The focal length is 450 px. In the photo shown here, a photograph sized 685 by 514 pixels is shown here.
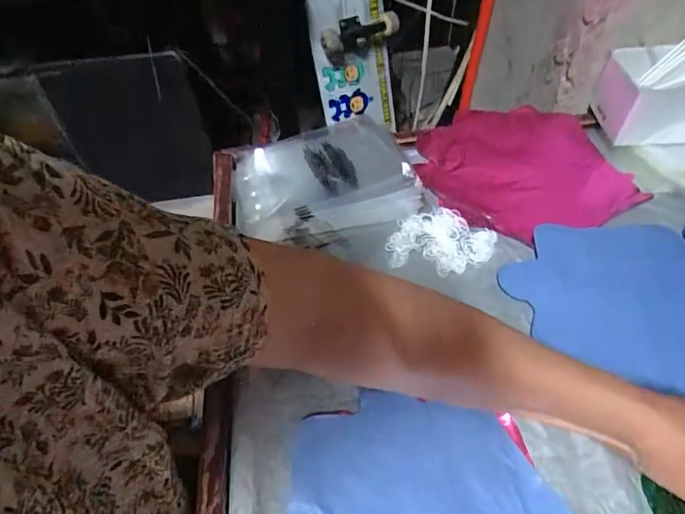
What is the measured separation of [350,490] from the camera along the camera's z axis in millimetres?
349

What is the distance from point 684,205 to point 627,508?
378 millimetres

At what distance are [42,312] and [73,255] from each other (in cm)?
2.6

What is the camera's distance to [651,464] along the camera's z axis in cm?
30.0

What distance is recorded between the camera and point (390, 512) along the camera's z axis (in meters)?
0.340

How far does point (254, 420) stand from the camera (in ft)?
1.212

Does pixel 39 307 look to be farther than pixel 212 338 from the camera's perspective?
No

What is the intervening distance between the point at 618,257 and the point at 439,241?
0.185 m

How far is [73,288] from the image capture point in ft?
0.642

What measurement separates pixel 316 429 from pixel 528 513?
0.167 m

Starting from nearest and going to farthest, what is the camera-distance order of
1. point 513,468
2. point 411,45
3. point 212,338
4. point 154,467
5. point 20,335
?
point 20,335, point 212,338, point 154,467, point 513,468, point 411,45

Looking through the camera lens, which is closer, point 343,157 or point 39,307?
point 39,307

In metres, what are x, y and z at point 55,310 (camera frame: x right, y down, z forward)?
(-0.123, 0.023, 0.197)

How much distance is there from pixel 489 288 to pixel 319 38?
0.802 m

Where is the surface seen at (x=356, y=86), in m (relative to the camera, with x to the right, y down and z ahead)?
(0.037, -0.443, 1.150)

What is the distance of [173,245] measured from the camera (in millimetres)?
231

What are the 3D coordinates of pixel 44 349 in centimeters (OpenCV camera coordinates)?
(-12.5, 3.8, 19.3)

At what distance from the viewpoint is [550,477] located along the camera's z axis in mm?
356

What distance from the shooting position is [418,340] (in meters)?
0.298

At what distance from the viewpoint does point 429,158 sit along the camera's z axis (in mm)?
581

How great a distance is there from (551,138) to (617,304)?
0.240 meters

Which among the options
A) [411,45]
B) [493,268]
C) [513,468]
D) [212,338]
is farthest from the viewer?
[411,45]

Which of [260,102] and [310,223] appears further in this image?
[260,102]
